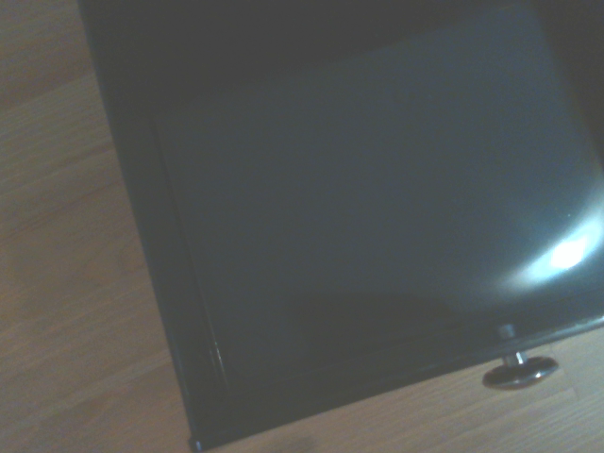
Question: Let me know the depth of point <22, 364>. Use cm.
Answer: About 27 centimetres from the camera.

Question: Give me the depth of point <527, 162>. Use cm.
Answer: The camera is 26 centimetres from point <527, 162>.

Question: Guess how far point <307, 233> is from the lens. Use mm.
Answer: It's 259 millimetres away.

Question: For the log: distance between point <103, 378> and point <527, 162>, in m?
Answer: roughly 0.22 metres

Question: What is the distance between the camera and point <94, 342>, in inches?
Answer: 11 inches or so.

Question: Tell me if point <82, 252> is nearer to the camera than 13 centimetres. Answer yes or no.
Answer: No.

